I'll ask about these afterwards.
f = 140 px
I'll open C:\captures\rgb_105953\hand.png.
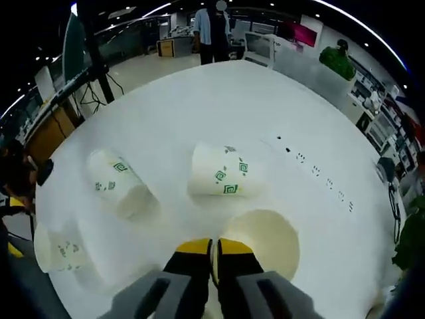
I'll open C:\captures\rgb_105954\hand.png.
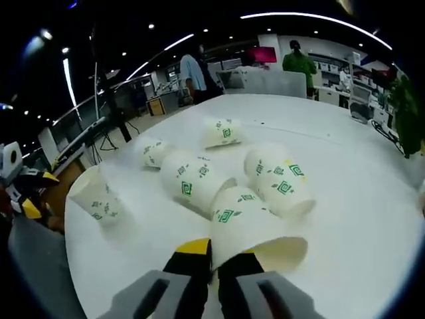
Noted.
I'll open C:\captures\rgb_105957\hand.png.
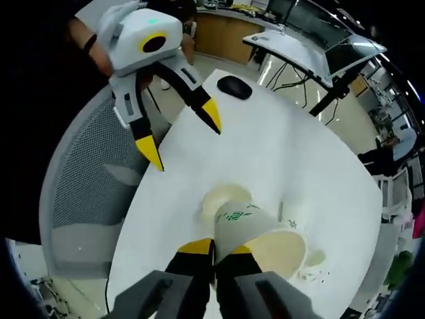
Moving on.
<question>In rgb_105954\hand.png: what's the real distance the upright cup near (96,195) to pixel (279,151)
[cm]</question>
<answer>25.9 centimetres</answer>
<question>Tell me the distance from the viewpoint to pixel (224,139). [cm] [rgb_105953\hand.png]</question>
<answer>25.5 centimetres</answer>
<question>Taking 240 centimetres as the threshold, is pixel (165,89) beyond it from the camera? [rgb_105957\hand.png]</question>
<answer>no</answer>
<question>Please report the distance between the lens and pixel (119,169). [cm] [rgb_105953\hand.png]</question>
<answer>14.3 centimetres</answer>
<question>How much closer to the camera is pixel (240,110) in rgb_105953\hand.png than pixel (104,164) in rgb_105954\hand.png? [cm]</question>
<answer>9.6 centimetres</answer>
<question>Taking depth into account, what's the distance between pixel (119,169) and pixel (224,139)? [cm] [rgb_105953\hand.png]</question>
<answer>18.5 centimetres</answer>
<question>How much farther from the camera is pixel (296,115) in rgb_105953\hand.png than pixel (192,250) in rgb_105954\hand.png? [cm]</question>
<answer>24.7 centimetres</answer>
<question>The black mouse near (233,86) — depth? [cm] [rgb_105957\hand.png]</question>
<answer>32.9 centimetres</answer>
